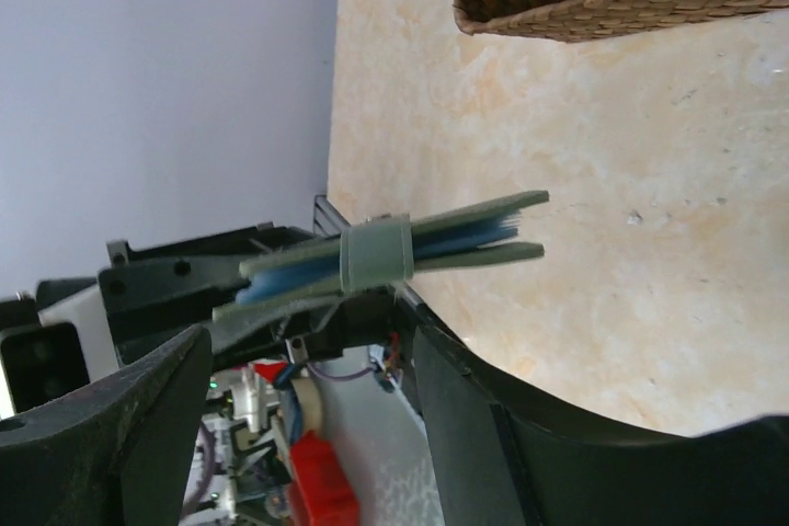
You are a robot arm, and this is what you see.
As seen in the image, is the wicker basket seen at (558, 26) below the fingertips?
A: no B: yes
A
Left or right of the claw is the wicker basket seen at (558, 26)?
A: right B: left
A
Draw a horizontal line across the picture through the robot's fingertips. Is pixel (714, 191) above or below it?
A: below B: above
B
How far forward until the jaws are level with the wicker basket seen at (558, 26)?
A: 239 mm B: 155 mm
B
